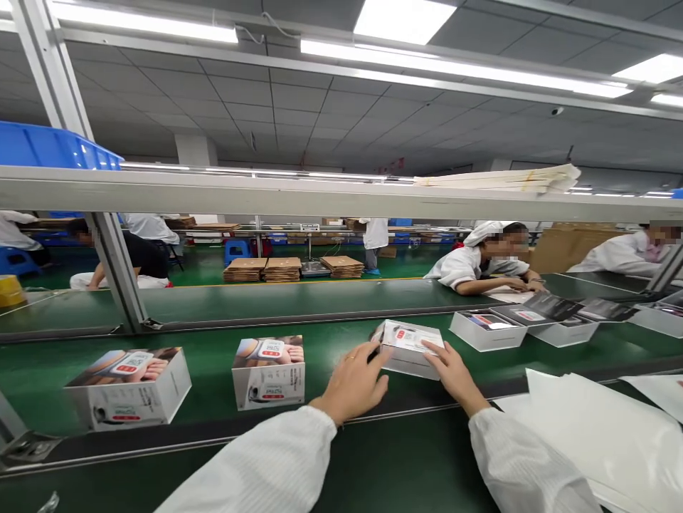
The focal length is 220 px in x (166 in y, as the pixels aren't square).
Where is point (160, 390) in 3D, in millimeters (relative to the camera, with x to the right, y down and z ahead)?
(-291, 286, 341)

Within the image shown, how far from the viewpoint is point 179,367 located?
0.40 m

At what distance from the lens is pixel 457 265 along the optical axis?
3.649 ft

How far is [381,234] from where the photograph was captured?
10.754 feet

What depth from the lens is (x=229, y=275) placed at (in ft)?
9.41

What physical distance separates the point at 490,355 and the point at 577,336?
27.7cm

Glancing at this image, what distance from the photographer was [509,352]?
0.67 m

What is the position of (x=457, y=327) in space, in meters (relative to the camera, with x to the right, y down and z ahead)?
(0.347, 0.283, 0.694)

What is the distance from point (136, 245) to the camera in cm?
165.2

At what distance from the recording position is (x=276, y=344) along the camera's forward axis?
0.42 metres

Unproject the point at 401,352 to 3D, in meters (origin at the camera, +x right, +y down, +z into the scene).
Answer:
(0.136, 0.290, 0.518)

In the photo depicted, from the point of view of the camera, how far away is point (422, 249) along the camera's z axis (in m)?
7.75

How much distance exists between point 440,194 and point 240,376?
0.51m

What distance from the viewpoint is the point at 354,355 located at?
0.40 meters
